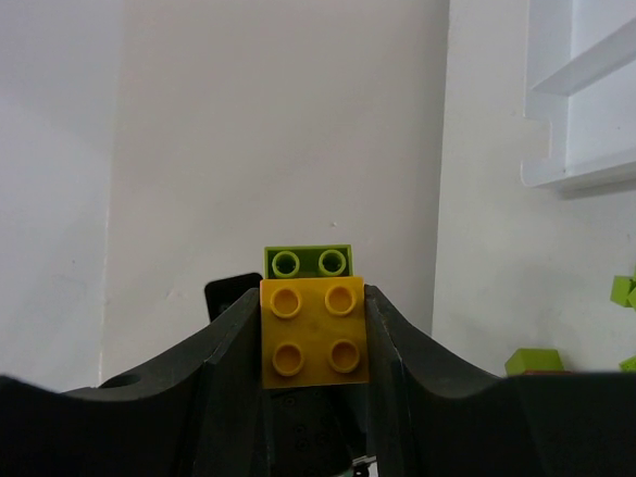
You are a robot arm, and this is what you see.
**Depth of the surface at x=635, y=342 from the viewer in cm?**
~25.2 centimetres

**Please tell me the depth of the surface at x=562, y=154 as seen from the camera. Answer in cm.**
~32.9 centimetres

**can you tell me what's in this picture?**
a black gripper is holding toy building bricks over a pale surface, with a white tray and a few green bricks off to the right.

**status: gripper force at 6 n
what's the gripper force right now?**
6 n

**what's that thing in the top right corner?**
a white plastic tray

